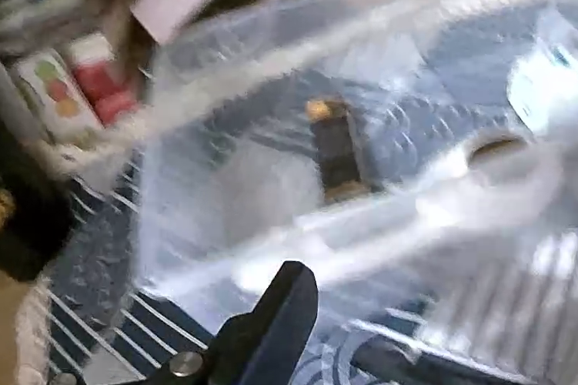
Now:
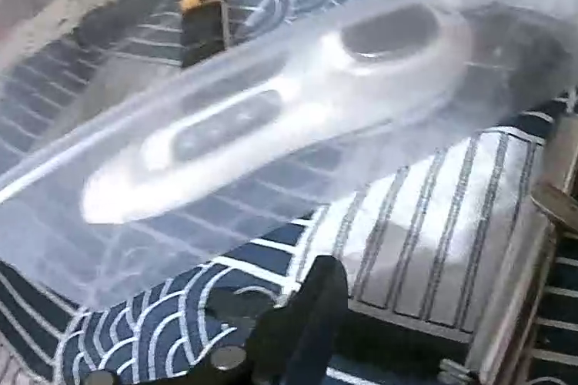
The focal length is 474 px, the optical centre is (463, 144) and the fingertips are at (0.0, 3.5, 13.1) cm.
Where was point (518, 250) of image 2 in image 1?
out of view
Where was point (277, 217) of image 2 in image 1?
[407, 294]
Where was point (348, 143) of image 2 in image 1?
[463, 241]
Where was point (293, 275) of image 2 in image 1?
[419, 338]
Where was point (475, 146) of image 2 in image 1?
[559, 246]
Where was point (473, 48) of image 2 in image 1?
[561, 172]
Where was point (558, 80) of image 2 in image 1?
out of view
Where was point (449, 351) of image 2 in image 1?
out of view
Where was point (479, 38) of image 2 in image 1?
[565, 165]
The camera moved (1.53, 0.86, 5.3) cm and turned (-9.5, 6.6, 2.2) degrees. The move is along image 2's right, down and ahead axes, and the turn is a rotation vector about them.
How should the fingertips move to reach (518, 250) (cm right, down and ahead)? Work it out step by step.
Same point in image 1: out of view, so can't triangulate
Depth ≈ 13.1 cm
Right of the camera = (x - centre x) · depth / focal length = (518 - 463) · 13.1 / 474 = 1.5 cm
Down from the camera = (y - centre y) · depth / focal length = (250 - 144) · 13.1 / 474 = 2.9 cm
Offset = (right, down, depth) - fingertips = (1.5, 2.9, 13.1) - (0.0, 3.5, 13.1) = (1.5, -0.6, 0.0) cm
If I closed now, would that point be between the fingertips? yes
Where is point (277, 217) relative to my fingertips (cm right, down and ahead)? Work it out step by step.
Same point in image 1: (407, 294)
Lens distortion: too large to triangulate
Depth ≈ 13.8 cm
Right of the camera ≈ -5.8 cm
Down from the camera ≈ 2.3 cm
Offset = (right, down, depth) - fingertips = (-5.8, 2.3, 13.8) - (0.0, 3.5, 13.1) = (-5.8, -1.2, 0.7) cm
If I closed now, would that point be between the fingertips? no
